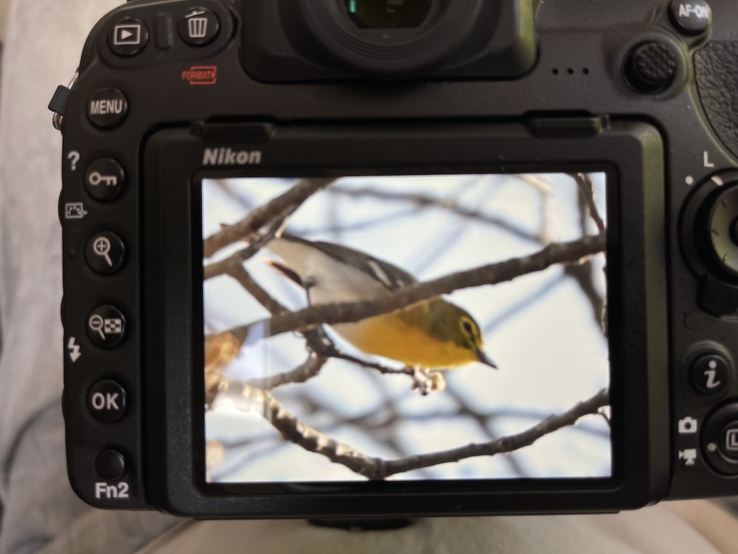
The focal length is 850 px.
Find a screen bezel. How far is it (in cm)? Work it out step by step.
Pixel: (387, 161)
Edges: (147, 305), (664, 305)
Apparent span = 664 - 147 = 517 px
Real span ≈ 8.2 cm
Distance = focal length × real span / apparent span = 850 × 8.2 / 517 = 13.5 cm
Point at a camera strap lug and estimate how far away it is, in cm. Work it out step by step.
Pixel: (61, 101)
Edges: (54, 128), (77, 67)
Apparent span = √((77 - 54)² + (128 - 67)²) = 65 px
Real span ≈ 1.1 cm
Distance = focal length × real span / apparent span = 850 × 1.1 / 65 = 14.4 cm
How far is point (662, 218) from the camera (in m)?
0.135
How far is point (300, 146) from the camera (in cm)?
13.4
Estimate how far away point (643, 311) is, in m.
0.134
